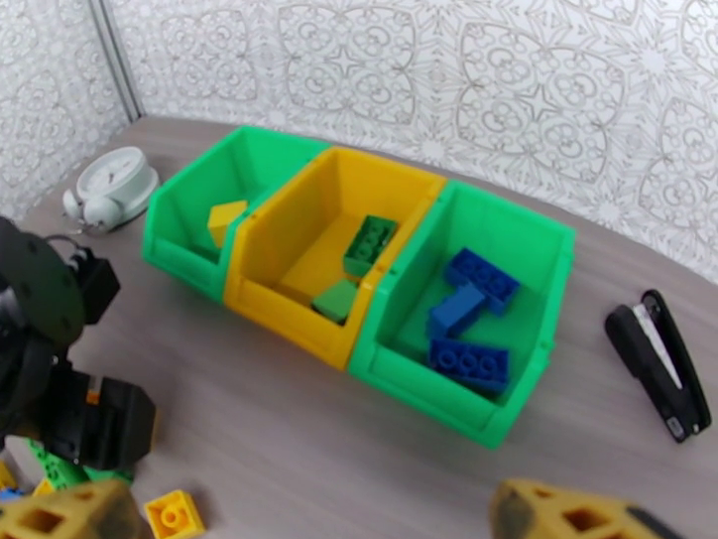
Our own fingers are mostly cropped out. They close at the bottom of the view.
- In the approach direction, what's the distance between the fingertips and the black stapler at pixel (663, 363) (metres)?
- I'd say 0.147 m.
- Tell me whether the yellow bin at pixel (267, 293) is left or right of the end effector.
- Pretty sure it's left.
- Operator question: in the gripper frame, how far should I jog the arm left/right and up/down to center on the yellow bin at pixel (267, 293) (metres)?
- You'd move 0.042 m left and 0.054 m down.
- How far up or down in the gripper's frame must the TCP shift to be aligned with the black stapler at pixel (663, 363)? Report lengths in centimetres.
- You'd move 7.8 cm down.
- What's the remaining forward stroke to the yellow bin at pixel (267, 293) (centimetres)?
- Around 23.3 cm forward.
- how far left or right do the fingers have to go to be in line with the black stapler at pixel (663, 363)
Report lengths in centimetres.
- Roughly 29.9 cm right.
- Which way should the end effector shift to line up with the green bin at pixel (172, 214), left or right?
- Left!
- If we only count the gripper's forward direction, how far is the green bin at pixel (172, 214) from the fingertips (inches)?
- 13.1 in.
